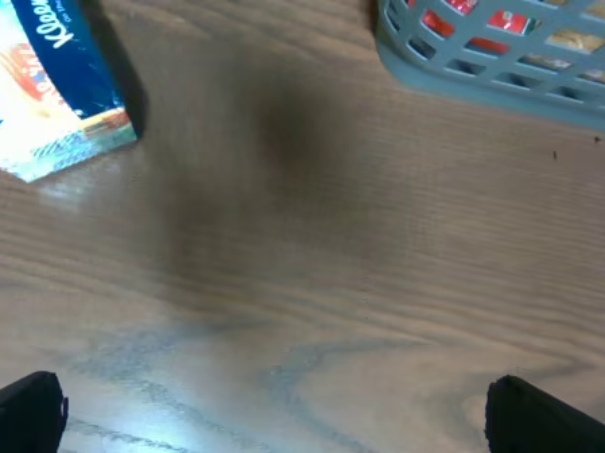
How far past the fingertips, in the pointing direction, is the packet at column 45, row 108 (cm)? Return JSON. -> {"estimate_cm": 15.8}
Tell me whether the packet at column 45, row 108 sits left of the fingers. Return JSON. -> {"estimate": true}
